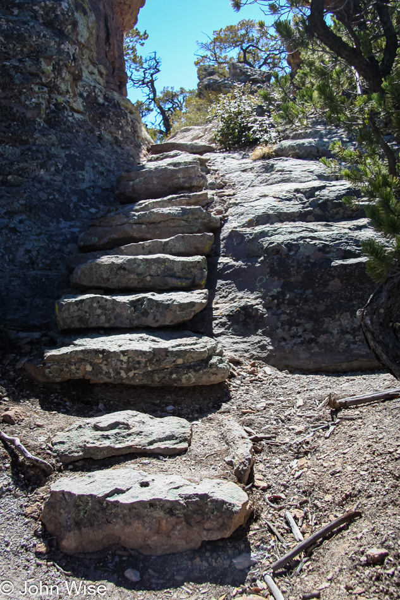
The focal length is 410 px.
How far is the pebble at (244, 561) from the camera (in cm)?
253.9
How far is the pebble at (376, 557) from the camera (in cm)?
219.3
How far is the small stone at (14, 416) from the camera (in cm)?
369.5
